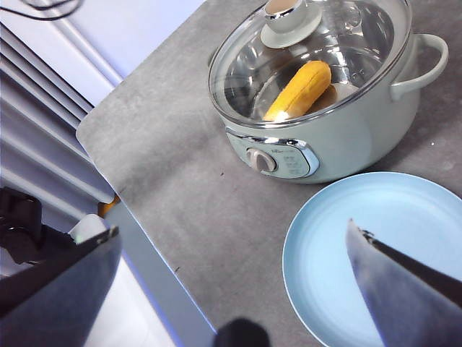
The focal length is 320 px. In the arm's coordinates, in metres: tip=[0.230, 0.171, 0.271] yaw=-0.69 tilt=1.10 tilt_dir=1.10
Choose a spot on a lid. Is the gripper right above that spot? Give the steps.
Lid: pixel (361, 35)
Spot straight below the gripper: below the picture
Gap right in the picture ≈ 0.113 m
Gap up in the picture ≈ 0.352 m
Picture right, in the arm's axes = (cos(yaw), sin(yaw)) = (cos(-0.69), sin(-0.69)) = (0.771, -0.637)
Picture up, in the arm's axes = (-sin(yaw), cos(yaw)) = (0.637, 0.771)
Move = gap right · picture right + gap up · picture up = 0.113 · (0.771, -0.637) + 0.352 · (0.637, 0.771) = (0.311, 0.199) m
Goal = tip + move = (0.230, 0.171) + (0.311, 0.199) = (0.541, 0.370) m
Distance to move = √(0.311² + 0.199²) = 0.369 m
Lined up (within 0.02 m)? 0.369 ≥ 0.02, so no
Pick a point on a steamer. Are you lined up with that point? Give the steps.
Steamer: pixel (339, 144)
Spot straight below the gripper: below the picture
Gap right in the picture ≈ 0.052 m
Gap up in the picture ≈ 0.179 m
Picture right, in the arm's axes = (cos(yaw), sin(yaw)) = (cos(-0.69), sin(-0.69)) = (0.771, -0.637)
Picture up, in the arm's axes = (-sin(yaw), cos(yaw)) = (0.637, 0.771)
Move = gap right · picture right + gap up · picture up = 0.052 · (0.771, -0.637) + 0.179 · (0.637, 0.771) = (0.154, 0.105) m
Goal = tip + move = (0.230, 0.171) + (0.154, 0.105) = (0.384, 0.276) m
Distance to move = √(0.154² + 0.105²) = 0.186 m
Lined up (within 0.02 m)? 0.186 ≥ 0.02, so no
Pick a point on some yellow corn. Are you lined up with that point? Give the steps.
Yellow corn: pixel (299, 91)
Spot straight below the gripper: below the picture
Gap right in the picture ≈ 0.021 m
Gap up in the picture ≈ 0.283 m
Picture right, in the arm's axes = (cos(yaw), sin(yaw)) = (cos(-0.69), sin(-0.69)) = (0.771, -0.637)
Picture up, in the arm's axes = (-sin(yaw), cos(yaw)) = (0.637, 0.771)
Move = gap right · picture right + gap up · picture up = 0.021 · (0.771, -0.637) + 0.283 · (0.637, 0.771) = (0.196, 0.205) m
Goal = tip + move = (0.230, 0.171) + (0.196, 0.205) = (0.426, 0.376) m
Distance to move = √(0.196² + 0.205²) = 0.284 m
Lined up (within 0.02 m)? 0.284 ≥ 0.02, so no
